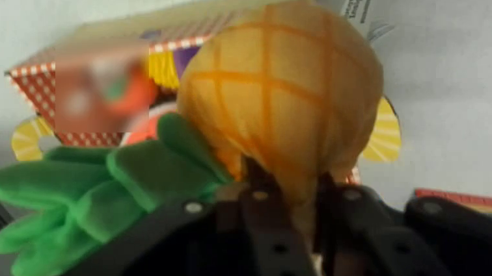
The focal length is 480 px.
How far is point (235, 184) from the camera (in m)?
0.145
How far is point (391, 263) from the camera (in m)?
0.092
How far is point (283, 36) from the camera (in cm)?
15.5
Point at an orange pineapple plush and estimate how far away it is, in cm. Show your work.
Pixel: (280, 95)
Opposite edges: (230, 172), (351, 26)
Apparent span = sqrt((351 - 230)**2 + (172 - 26)**2) = 190 px
True span ~ 6.4 cm
Distance = focal length * true span / apparent span = 480 * 6.4 / 190 = 16.2 cm
